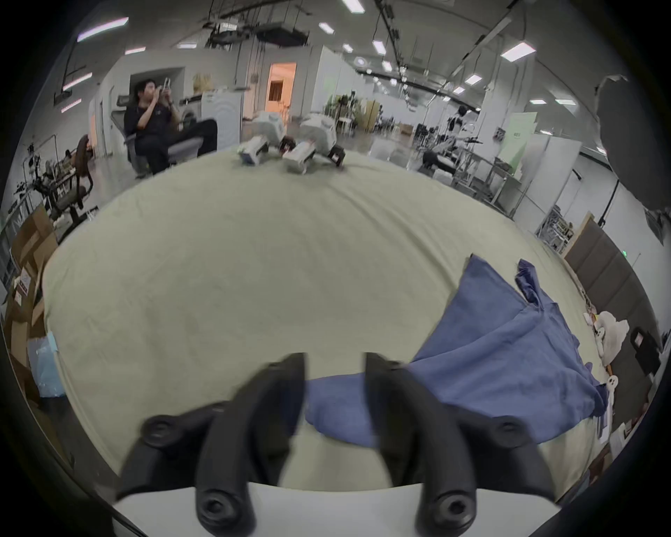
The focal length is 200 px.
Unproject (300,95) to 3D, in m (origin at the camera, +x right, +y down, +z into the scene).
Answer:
(-1.084, -5.329, 4.496)

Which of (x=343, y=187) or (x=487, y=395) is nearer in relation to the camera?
(x=487, y=395)

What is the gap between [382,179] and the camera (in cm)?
54.6

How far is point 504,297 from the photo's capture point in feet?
0.857

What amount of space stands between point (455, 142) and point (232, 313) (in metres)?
4.316

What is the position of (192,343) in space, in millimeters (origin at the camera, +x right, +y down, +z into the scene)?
(-129, 66, 139)

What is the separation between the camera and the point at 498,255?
1.227 ft

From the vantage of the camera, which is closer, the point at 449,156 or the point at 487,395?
the point at 487,395

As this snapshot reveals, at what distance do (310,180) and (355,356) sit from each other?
0.397 metres

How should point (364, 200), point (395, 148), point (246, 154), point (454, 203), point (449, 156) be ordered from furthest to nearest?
point (395, 148) → point (449, 156) → point (454, 203) → point (246, 154) → point (364, 200)

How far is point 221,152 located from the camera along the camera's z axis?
566 mm

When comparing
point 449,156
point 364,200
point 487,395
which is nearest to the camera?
point 487,395

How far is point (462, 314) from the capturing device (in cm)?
21.9

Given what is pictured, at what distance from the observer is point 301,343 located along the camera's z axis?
6.49 inches

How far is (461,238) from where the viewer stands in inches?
14.91

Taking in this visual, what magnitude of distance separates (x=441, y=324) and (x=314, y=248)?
0.604 feet

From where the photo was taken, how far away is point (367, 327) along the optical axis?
0.188 m

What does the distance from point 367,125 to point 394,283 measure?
23.196ft

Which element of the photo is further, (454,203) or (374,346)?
(454,203)

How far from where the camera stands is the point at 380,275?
244 millimetres

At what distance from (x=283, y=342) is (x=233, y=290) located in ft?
0.257

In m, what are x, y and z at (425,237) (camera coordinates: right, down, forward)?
(0.165, -0.059, 0.340)

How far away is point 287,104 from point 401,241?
7009 millimetres
